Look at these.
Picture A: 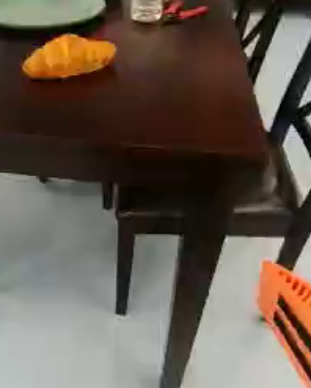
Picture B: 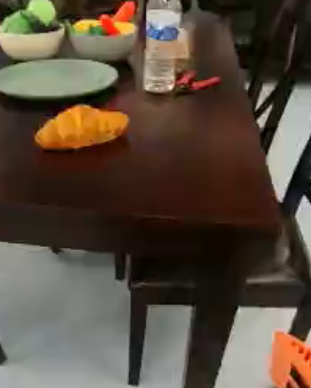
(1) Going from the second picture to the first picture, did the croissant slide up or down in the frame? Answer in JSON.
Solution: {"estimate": "up"}
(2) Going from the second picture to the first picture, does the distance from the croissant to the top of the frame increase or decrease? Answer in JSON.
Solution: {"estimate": "decrease"}
